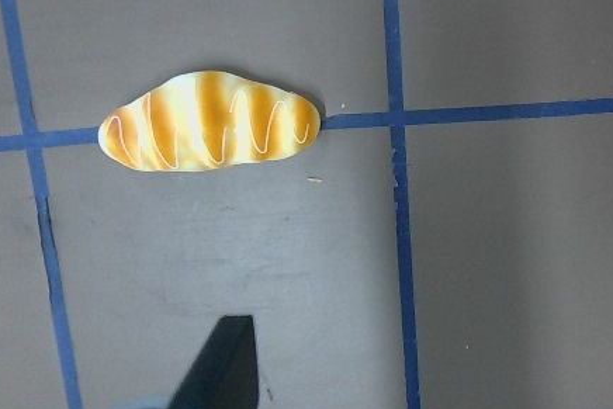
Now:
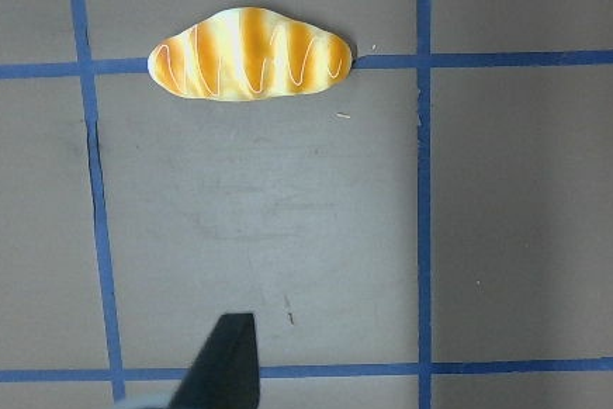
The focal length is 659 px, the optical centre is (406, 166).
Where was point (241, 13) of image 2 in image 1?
[197, 79]
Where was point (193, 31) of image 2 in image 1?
[146, 100]
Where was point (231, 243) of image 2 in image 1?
[199, 320]
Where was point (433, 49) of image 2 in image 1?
[406, 106]
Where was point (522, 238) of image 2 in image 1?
[510, 298]
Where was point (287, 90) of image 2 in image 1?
[251, 158]
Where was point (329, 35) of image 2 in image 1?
[294, 98]
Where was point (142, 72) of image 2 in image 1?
[93, 144]
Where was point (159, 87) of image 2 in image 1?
[112, 161]
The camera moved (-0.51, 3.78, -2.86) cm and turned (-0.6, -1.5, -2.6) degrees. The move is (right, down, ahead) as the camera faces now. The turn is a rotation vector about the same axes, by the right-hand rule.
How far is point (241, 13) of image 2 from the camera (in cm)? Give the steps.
Same point in image 1: (197, 79)
Lens distortion: small
Without the rotation = (197, 79) rotated by (0.6, 1.5, 2.6) degrees = (220, 64)
Disparity in y = 64 - 13 = 51 px
Pixels from centre = 64 - 166 = -102 px
Depth = (focal length * move down - pixels from centre * move ahead) / disparity = (659 * 3.78 - (-102) * (-2.86)) / 51 = (2491.02 - 291.72) / 51 = 2199.3 / 51 = 43.1 cm
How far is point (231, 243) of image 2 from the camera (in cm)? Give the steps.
Same point in image 1: (199, 320)
Lens distortion: small
Without the rotation = (199, 320) rotated by (0.6, 1.5, 2.6) degrees = (212, 302)
Disparity in y = 302 - 243 = 59 px
Pixels from centre = 302 - 166 = 136 px
Depth = (focal length * move down - pixels from centre * move ahead) / disparity = (659 * 3.78 - 136 * (-2.86)) / 59 = (2491.02 - (-388.96)) / 59 = 2879.98 / 59 = 48.8 cm
